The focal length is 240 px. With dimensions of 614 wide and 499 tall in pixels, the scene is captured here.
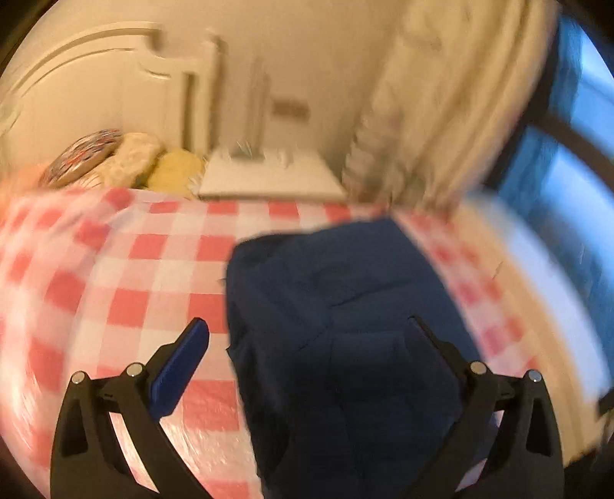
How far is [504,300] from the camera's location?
40.3 centimetres

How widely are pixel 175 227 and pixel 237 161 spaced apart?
63.1cm

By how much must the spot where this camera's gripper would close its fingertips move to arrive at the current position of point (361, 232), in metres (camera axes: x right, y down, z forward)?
(0.067, -0.057, 0.146)

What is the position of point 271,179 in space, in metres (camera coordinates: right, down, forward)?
(-0.126, -0.265, 0.832)

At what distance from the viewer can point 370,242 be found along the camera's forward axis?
268 mm

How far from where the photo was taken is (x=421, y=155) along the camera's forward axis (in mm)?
624

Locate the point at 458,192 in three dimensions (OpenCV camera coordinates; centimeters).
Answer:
(39.3, -15.1, 50.4)

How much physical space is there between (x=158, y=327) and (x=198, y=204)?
0.842 feet

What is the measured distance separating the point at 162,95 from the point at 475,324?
1221mm

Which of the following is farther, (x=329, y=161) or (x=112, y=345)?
(x=329, y=161)

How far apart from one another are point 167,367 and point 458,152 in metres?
0.632

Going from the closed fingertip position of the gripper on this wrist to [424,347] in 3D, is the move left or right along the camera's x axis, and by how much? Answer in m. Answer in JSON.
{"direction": "right", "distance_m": 0.051}

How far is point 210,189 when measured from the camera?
2.381 ft

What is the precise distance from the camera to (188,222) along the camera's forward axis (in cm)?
37.4

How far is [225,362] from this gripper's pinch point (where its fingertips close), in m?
0.160

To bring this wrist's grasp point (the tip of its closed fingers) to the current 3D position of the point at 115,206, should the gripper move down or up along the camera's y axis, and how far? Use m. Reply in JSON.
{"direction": "up", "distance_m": 0.122}

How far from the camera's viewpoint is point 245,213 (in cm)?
42.1

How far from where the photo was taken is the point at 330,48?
72.3 cm

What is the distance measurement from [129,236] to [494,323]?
2.298ft

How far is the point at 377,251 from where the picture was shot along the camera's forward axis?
0.261 meters

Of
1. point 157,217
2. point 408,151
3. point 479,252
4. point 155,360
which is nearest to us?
point 155,360

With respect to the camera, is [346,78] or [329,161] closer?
[346,78]

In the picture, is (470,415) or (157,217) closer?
(470,415)

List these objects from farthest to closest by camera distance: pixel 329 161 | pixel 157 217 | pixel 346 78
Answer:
1. pixel 329 161
2. pixel 346 78
3. pixel 157 217

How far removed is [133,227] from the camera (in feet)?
1.097

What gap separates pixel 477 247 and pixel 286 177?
0.688 meters

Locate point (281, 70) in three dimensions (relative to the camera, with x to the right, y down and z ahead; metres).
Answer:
(-0.099, -0.754, 0.771)
